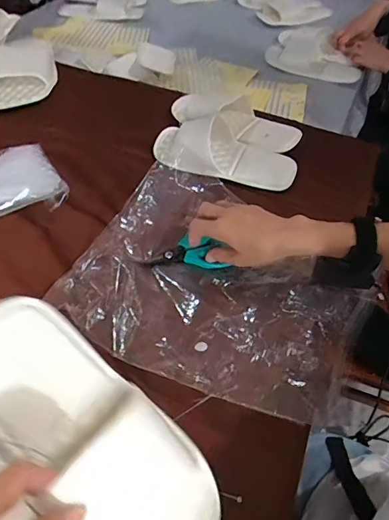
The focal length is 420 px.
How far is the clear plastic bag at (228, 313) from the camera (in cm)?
50.4
